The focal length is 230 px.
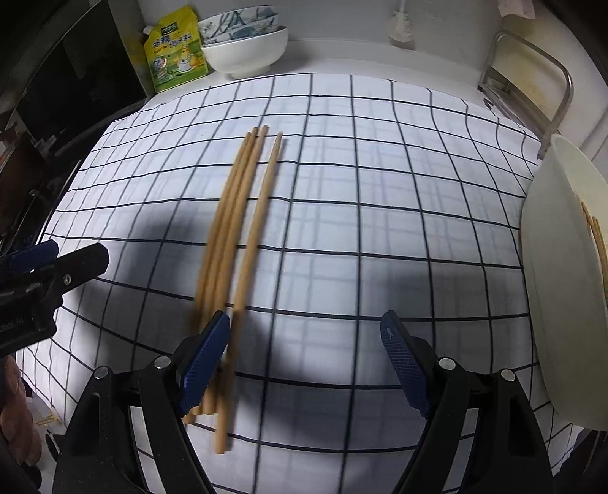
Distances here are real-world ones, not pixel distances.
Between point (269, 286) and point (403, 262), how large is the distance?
8.4 cm

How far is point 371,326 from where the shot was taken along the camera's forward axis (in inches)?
4.88

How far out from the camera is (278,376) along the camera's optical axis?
11.6cm

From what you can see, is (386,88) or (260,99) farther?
(260,99)

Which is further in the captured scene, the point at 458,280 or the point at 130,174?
the point at 130,174

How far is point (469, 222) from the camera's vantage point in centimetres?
14.8

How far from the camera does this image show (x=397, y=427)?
3.83 inches

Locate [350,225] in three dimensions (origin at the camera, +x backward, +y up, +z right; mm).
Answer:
(-152, 23, 30)

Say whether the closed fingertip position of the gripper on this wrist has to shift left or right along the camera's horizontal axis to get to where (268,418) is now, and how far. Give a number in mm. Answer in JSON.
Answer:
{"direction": "left", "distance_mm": 21}

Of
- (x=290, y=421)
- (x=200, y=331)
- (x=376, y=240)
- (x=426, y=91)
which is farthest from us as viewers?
(x=426, y=91)

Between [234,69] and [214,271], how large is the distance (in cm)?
31.3

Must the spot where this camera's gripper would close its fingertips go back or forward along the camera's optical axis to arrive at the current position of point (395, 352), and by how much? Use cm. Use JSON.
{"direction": "back", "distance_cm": 3.8}

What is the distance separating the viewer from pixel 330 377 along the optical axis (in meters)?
0.114

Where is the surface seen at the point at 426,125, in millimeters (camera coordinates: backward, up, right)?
(-199, 145, 132)

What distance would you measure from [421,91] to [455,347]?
26.7cm

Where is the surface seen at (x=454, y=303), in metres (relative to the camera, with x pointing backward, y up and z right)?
(-0.125, -0.028, 0.094)

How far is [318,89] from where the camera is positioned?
220 mm

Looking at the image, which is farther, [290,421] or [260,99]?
[260,99]

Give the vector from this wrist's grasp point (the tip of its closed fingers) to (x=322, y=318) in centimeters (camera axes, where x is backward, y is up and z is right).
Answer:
(0.1, 0.4, 0.8)

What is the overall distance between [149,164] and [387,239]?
249mm

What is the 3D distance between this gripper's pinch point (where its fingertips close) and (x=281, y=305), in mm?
18

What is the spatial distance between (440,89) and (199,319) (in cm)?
44.4

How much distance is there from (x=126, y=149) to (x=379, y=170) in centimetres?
32.1

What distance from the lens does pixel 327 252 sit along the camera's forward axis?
0.145 m

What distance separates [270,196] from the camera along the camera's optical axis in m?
0.166

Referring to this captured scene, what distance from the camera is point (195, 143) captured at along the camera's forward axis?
0.204m

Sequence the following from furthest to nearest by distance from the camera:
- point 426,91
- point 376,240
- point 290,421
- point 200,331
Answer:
point 426,91
point 376,240
point 200,331
point 290,421
